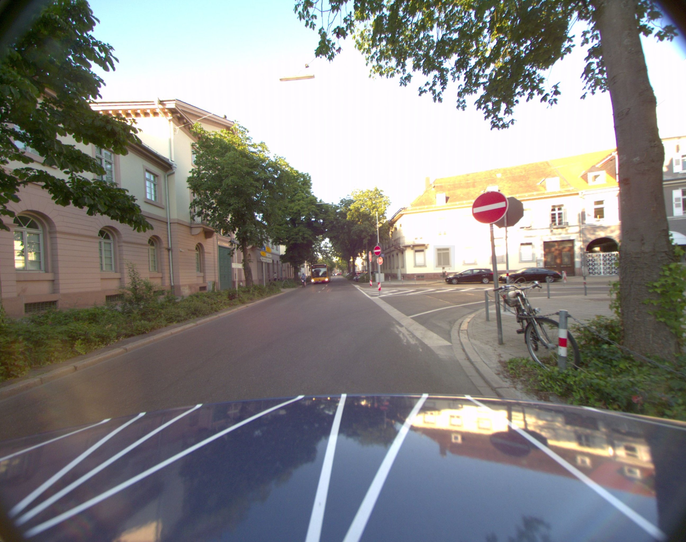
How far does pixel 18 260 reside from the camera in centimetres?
927

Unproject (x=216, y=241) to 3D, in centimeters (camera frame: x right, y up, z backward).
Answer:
(-1187, 300, -2230)

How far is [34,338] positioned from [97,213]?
8.65ft

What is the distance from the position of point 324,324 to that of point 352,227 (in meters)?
26.6

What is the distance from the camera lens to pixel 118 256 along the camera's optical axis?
13184 millimetres

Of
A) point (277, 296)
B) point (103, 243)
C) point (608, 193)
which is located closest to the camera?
point (103, 243)

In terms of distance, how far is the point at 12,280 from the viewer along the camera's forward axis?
8707 mm

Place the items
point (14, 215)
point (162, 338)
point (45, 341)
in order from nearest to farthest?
point (45, 341) → point (162, 338) → point (14, 215)

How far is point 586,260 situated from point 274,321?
30.3 m

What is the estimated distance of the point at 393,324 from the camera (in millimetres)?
7169

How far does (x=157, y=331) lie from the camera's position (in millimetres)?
7316

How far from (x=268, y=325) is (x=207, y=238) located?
638 inches

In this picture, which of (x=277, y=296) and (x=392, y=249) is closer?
(x=277, y=296)

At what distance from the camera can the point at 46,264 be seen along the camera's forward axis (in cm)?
1003

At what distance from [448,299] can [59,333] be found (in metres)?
13.7

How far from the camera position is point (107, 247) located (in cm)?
1287

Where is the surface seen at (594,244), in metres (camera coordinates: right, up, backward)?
(27.13, 3.12, -26.10)

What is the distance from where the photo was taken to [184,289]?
17255 millimetres

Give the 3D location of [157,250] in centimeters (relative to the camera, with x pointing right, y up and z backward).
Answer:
(-1252, 157, -1616)

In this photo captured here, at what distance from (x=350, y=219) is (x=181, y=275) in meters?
18.6

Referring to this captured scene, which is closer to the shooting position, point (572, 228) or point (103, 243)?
point (103, 243)

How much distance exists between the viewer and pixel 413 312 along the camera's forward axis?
9104 millimetres
